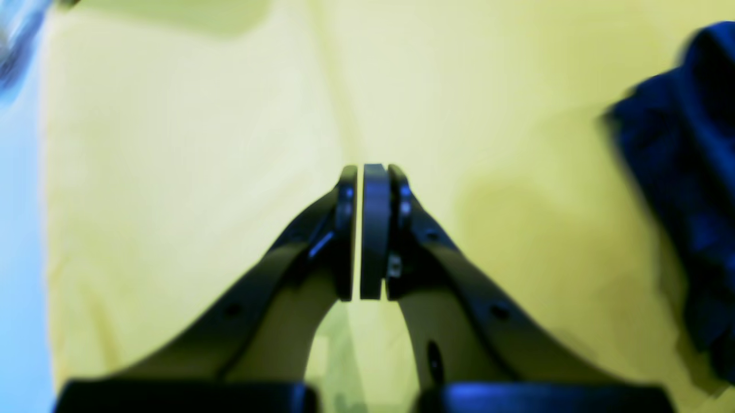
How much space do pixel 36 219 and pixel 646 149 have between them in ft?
1.455

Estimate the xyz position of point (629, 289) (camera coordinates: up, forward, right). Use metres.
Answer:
(-0.050, 0.192, 0.159)

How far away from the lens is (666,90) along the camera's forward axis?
0.626 feet

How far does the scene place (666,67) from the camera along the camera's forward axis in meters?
0.219

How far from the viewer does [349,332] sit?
0.202 m

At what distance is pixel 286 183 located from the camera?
22.9 cm

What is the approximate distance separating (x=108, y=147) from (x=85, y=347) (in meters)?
0.149

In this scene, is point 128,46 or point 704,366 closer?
point 704,366

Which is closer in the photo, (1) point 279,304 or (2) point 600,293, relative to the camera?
(1) point 279,304

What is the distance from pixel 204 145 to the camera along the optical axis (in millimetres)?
240

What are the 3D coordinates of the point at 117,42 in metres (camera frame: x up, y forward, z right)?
(0.146, 0.268, -0.223)

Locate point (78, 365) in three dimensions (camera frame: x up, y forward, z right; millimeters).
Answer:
(-107, 209, -202)

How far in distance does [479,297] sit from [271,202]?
188 mm

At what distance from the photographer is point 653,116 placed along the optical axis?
19.7cm

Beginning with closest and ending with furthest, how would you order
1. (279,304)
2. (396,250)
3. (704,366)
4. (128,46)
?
1. (279,304)
2. (396,250)
3. (704,366)
4. (128,46)

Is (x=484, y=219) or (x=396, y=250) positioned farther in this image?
(x=484, y=219)

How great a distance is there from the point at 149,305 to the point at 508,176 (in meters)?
0.265

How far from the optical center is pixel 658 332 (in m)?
0.185

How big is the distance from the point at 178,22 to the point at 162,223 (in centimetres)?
17.7

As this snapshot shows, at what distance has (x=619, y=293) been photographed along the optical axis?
19.2 cm

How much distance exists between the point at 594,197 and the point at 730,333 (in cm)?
10.1

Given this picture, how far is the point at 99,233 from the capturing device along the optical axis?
0.229 m

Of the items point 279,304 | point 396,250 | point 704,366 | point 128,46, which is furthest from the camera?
point 128,46
